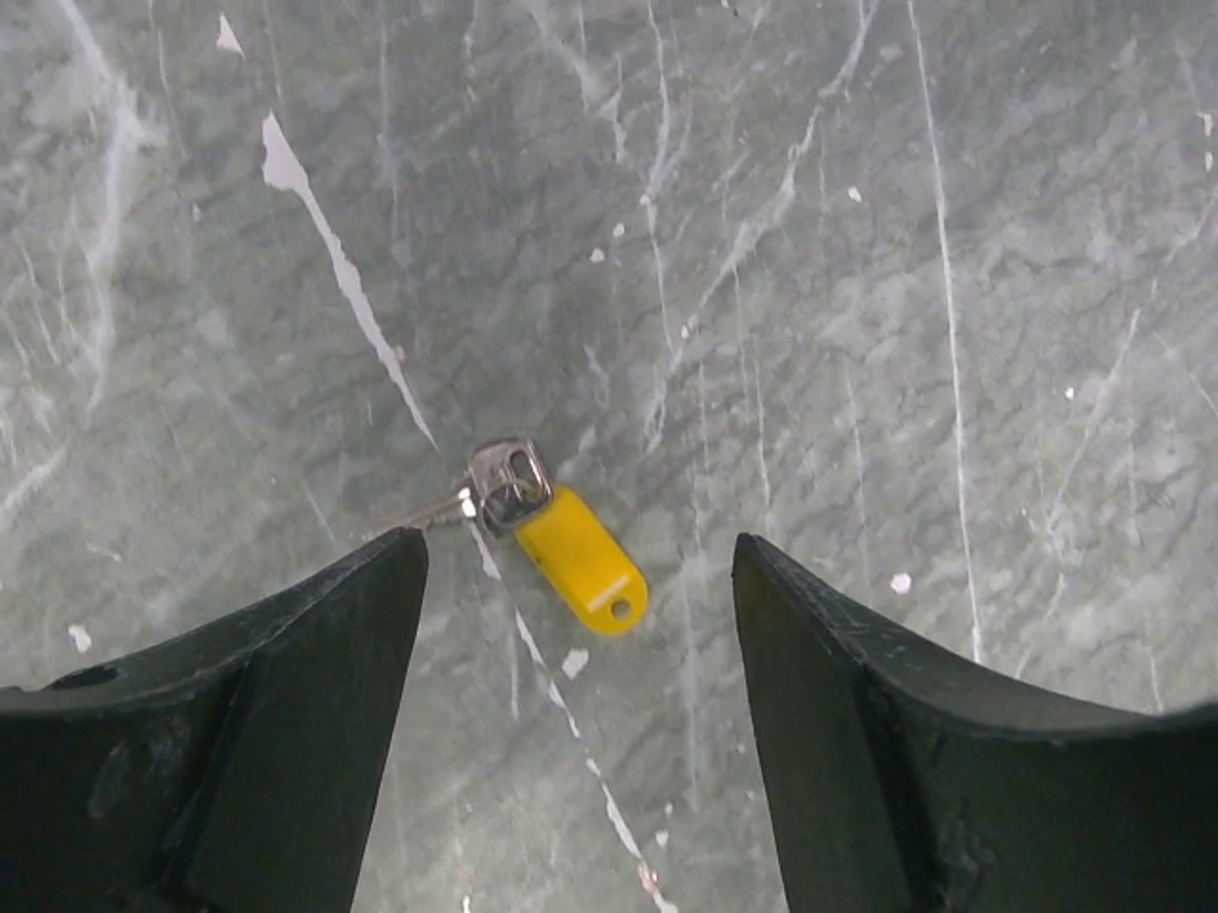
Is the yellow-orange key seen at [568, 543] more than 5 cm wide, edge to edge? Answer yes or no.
No.
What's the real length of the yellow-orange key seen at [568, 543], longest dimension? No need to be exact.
4 cm.
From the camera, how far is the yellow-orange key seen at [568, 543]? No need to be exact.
21 cm.
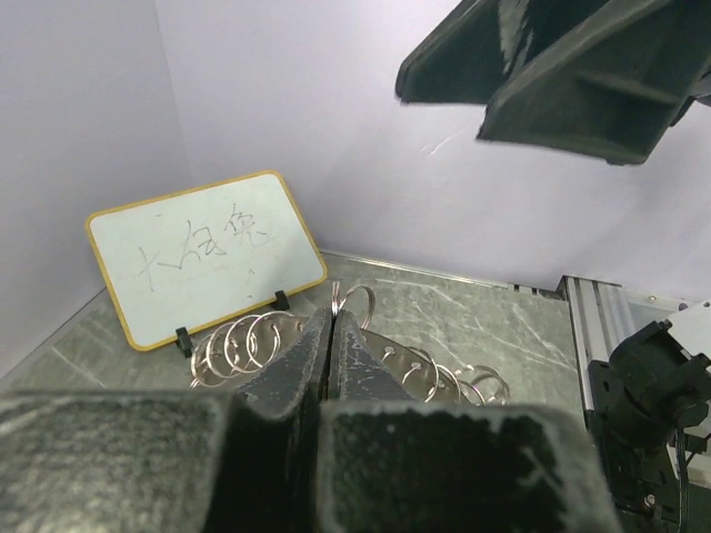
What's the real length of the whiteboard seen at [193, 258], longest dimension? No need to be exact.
30 cm.
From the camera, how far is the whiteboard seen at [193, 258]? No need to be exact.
63 cm.
